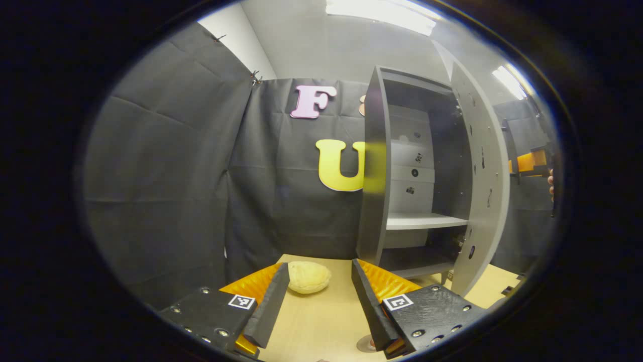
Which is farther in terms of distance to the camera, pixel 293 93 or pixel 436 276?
pixel 293 93

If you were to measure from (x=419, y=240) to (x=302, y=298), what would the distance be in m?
0.63

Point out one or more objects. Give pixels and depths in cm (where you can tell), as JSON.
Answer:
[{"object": "coaster", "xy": [365, 344]}, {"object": "cabinet", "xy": [402, 171], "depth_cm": 71.3}, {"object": "pale wooden counter", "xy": [316, 322]}]

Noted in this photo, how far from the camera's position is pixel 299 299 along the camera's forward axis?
1.428ft

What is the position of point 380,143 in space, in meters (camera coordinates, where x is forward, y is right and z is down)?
(0.487, 0.197, -0.144)

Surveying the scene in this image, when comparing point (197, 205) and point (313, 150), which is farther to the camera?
point (313, 150)

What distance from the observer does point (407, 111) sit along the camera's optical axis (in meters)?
0.73

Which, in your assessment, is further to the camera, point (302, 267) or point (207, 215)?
point (207, 215)

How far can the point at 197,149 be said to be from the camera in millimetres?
602

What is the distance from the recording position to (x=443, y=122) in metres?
0.57

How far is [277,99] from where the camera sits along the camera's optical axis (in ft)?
3.08

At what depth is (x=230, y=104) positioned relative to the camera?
2.559 ft

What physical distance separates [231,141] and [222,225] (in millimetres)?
566

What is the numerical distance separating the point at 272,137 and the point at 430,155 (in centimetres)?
91.2

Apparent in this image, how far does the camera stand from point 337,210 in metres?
0.84

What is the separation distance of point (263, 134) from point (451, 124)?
1019 mm

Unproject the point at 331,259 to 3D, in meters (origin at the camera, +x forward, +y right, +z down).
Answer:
(0.819, 0.065, 0.500)

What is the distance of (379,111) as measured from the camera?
1.584 feet
